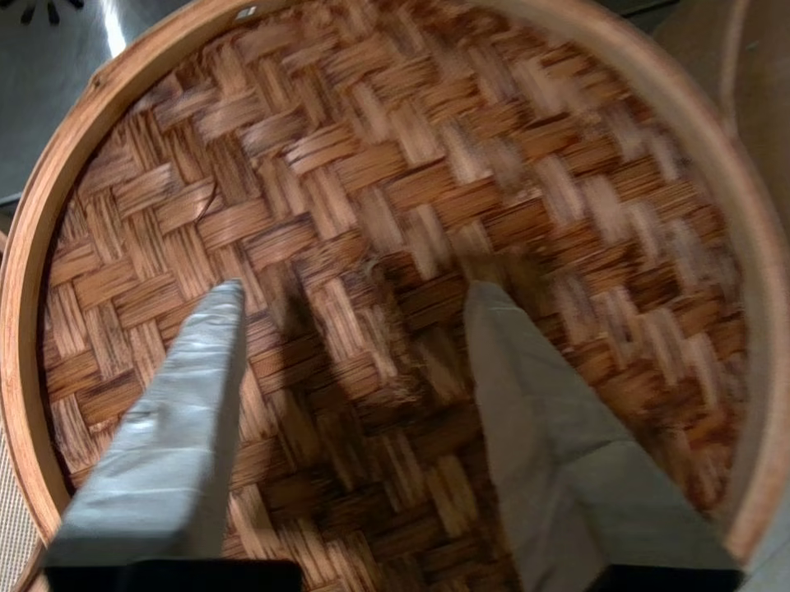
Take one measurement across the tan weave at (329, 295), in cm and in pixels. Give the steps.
True span ≈ 24.3 cm
Opposite edges: (46, 295), (739, 295)
Apparent span = 739 - 46 = 693 px
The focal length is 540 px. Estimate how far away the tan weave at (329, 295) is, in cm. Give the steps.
Depth = focal length × true span / apparent span = 540 × 24.3 / 693 = 18.9 cm
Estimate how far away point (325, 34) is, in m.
0.20
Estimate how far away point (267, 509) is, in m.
0.18
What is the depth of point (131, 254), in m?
0.19
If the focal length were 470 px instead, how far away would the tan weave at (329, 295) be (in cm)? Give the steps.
Depth = focal length × true span / apparent span = 470 × 24.3 / 693 = 16.5 cm
